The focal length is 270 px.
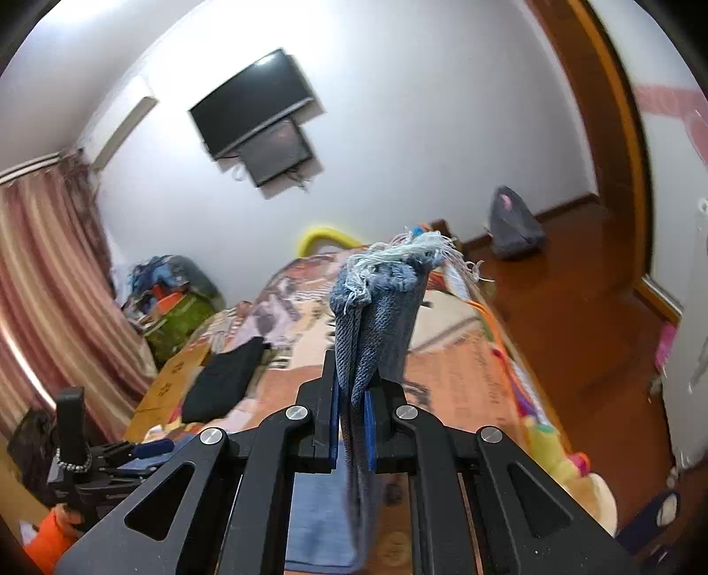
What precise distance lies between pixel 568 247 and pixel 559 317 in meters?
0.640

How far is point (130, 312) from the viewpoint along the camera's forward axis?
165.5 centimetres

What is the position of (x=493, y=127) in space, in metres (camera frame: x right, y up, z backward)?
(0.912, 1.027, -1.279)

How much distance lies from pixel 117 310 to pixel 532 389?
7.582 ft

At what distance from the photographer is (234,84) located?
1.248m

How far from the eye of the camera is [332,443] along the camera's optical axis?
7.2cm

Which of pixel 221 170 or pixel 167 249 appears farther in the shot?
pixel 167 249

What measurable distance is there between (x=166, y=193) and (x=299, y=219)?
1150 mm

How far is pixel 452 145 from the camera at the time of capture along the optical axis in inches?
54.59

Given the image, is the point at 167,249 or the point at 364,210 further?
the point at 167,249

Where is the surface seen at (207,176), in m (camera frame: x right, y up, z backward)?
(-0.977, 0.827, -1.628)

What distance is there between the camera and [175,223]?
1813mm

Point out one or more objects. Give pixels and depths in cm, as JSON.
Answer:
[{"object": "TV", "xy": [252, 106], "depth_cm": 132.3}, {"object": "pants", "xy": [381, 301], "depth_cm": 9.3}]

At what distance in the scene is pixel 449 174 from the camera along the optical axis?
1.480 metres

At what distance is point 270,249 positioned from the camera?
1844 millimetres

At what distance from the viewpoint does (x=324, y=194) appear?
1.631m

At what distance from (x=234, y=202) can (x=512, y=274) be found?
6.005ft
